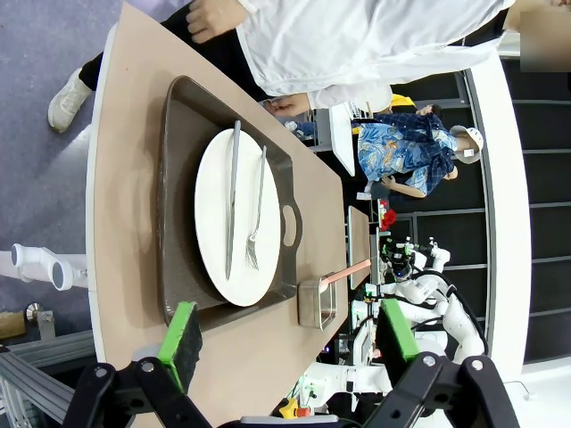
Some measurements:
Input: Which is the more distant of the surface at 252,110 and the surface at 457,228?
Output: the surface at 457,228
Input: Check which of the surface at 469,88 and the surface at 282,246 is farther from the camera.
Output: the surface at 469,88
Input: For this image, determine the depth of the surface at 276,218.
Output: 58.2 centimeters
